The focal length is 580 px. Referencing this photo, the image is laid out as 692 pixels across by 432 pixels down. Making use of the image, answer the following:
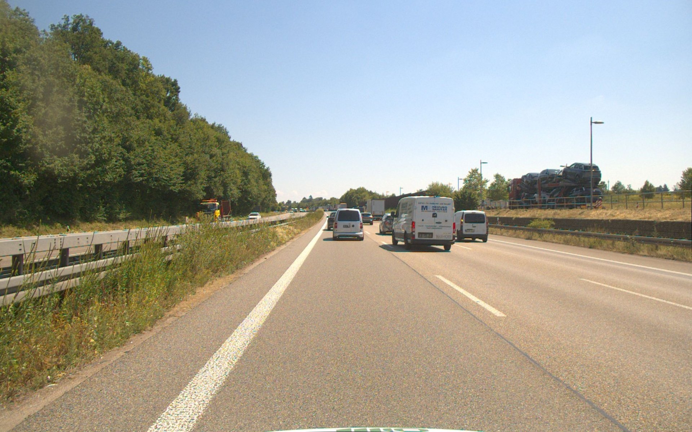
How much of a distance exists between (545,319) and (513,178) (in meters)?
61.4

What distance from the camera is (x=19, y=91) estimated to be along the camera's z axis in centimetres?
4234

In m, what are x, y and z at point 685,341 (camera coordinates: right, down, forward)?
(4.28, 1.58, 7.46)

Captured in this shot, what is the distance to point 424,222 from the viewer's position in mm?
23997

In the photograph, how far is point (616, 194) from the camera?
38771mm

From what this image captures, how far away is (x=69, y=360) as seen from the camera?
19.3 ft

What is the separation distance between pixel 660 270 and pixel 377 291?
10.7 metres

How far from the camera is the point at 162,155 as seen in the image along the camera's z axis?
77823mm

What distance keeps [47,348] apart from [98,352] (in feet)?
2.28

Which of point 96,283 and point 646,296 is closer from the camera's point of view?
point 96,283

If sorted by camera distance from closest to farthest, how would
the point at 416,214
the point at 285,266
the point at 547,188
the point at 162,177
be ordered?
the point at 285,266 → the point at 416,214 → the point at 547,188 → the point at 162,177

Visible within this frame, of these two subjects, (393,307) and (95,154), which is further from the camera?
(95,154)

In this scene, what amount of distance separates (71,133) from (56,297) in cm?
5136

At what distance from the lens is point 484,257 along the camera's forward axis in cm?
2164

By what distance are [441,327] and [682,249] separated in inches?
761

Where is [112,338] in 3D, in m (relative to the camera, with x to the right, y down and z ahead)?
(-2.86, 1.44, 6.96)

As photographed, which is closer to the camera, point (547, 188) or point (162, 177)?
point (547, 188)

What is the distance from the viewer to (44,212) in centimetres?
5353

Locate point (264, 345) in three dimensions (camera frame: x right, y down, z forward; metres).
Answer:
(-1.03, 1.50, 6.88)

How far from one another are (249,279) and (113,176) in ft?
176

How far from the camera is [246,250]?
60.3ft

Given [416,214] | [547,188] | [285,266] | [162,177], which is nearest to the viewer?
[285,266]

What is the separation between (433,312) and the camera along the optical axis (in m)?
9.35
